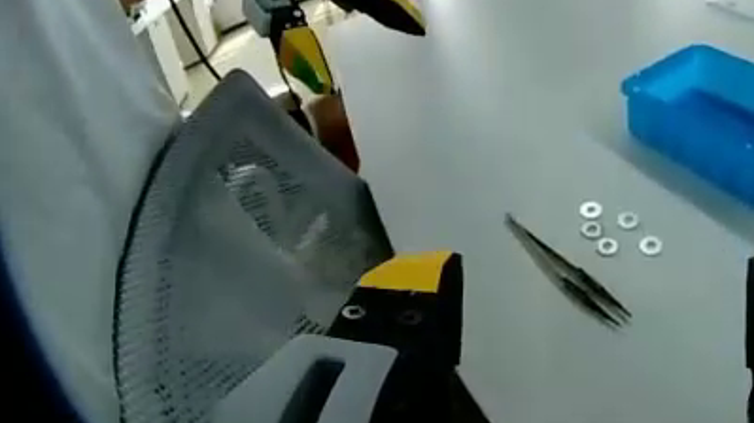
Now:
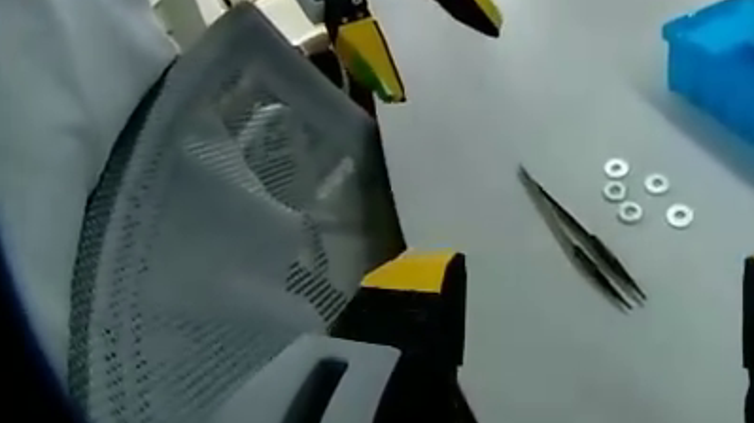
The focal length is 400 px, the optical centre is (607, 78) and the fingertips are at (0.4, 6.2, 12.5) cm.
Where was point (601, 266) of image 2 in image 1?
[589, 293]
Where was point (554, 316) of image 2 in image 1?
[553, 339]
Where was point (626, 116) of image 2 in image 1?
[593, 163]
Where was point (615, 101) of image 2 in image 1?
[581, 150]
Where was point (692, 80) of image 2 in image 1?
[650, 128]
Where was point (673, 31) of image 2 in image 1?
[631, 86]
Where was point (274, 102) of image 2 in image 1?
[270, 163]
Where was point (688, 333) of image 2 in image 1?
[673, 347]
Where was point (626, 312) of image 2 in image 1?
[616, 330]
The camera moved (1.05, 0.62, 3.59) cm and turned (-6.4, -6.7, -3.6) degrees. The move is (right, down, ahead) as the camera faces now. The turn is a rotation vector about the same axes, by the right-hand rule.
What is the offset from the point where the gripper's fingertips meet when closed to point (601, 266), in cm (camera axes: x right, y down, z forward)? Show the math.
Same point in image 1: (589, 293)
Lens distortion: too large to triangulate
Depth ≈ 20.4 cm
Right of the camera ≈ -0.3 cm
Down from the camera ≈ 10.4 cm
Offset = (right, down, depth) − fingertips = (-0.3, 10.4, 20.4) − (0.4, 6.2, 12.5) = (-0.7, 4.2, 7.9) cm
Would the fingertips close on that exact spot? no
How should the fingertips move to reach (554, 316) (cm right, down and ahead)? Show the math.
Same point in image 1: (553, 339)
Lens distortion: too large to triangulate
Depth ≈ 18.0 cm
Right of the camera ≈ -2.8 cm
Down from the camera ≈ 12.3 cm
Offset = (right, down, depth) − fingertips = (-2.8, 12.3, 18.0) − (0.4, 6.2, 12.5) = (-3.2, 6.1, 5.5) cm
Would the fingertips close on that exact spot? no
